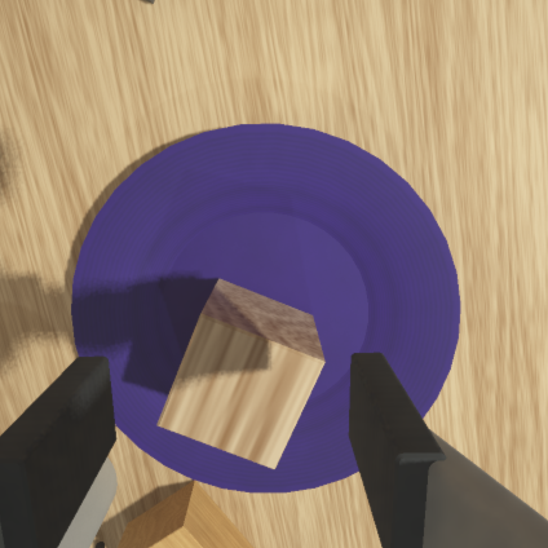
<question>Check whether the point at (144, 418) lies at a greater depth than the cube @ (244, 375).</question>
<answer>Yes.</answer>
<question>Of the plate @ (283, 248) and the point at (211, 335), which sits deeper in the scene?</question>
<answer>The plate @ (283, 248).</answer>
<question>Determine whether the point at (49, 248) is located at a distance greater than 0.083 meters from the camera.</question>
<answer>Yes.</answer>
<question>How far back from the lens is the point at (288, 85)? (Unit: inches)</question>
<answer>6.6 inches.</answer>
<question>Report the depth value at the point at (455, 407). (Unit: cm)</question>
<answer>20.9 centimeters.</answer>
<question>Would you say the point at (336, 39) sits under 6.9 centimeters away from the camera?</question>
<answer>No.</answer>
